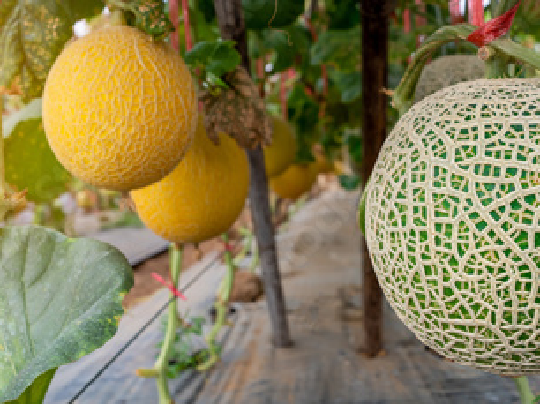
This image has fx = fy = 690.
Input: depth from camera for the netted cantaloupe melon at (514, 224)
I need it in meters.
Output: 0.353 m
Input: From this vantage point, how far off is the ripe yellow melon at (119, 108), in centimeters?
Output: 48.9 cm
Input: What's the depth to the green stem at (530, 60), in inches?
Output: 15.0 in
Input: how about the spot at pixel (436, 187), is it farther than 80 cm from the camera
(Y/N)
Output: N
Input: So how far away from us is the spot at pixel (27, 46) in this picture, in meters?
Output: 0.570 m
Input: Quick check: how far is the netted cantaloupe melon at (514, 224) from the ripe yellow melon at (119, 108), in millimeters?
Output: 281 mm
